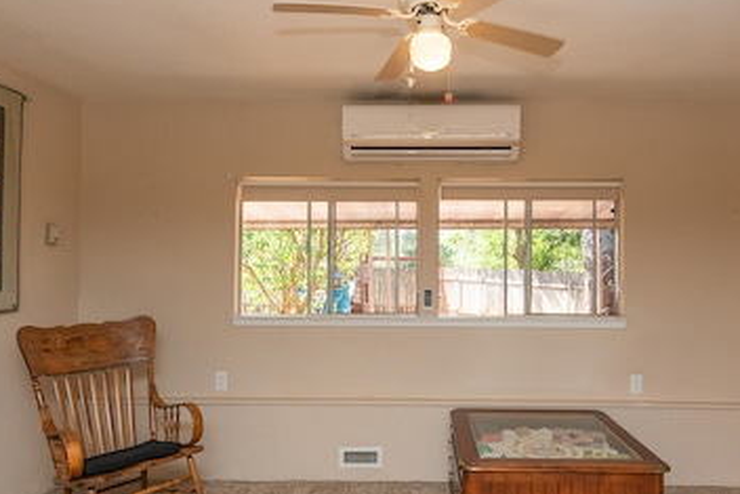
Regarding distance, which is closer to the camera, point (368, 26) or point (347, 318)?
point (368, 26)

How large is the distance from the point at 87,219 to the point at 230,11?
6.45 ft

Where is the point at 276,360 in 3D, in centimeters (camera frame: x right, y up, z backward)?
(-55, -69, -355)

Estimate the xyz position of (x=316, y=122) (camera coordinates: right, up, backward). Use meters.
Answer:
(-0.31, 0.75, -3.54)

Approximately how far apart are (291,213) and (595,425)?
2.17m

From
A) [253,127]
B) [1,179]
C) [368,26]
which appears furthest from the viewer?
[253,127]

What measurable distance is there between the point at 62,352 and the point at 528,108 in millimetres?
2845

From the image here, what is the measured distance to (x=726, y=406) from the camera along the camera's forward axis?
3.17 m

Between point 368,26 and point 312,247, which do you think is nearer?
point 368,26

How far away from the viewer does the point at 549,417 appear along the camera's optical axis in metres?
3.06

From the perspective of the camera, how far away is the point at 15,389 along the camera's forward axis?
3113 mm

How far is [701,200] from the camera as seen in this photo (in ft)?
10.8

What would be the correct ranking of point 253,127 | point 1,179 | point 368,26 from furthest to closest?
point 253,127 > point 1,179 > point 368,26

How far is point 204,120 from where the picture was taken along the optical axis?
363 centimetres

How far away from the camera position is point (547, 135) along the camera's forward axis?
3382 mm

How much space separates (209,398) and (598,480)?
2263 millimetres

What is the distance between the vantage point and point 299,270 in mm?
3661

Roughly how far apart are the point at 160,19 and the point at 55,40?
616 mm

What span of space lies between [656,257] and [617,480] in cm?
152

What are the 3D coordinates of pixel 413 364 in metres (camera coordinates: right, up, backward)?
(0.28, -0.72, -3.47)

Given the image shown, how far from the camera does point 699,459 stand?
318 centimetres

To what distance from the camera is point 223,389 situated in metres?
3.58

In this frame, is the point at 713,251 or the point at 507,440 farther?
the point at 713,251
